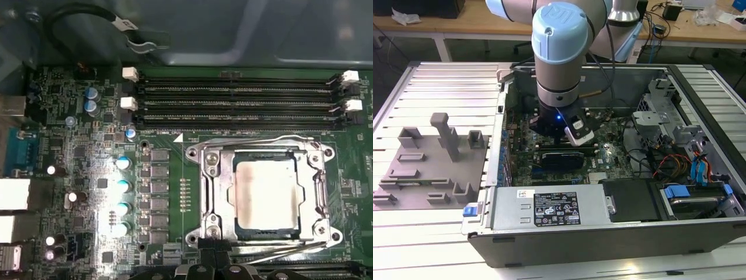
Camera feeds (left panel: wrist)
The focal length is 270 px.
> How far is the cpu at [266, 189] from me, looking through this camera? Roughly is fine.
approx. 170 mm
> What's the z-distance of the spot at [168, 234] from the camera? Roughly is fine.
approx. 172 mm
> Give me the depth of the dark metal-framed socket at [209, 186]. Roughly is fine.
approx. 174 mm
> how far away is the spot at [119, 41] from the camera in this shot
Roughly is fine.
approx. 170 mm
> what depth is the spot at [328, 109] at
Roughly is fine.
approx. 186 mm
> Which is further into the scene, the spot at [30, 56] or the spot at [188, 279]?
the spot at [30, 56]
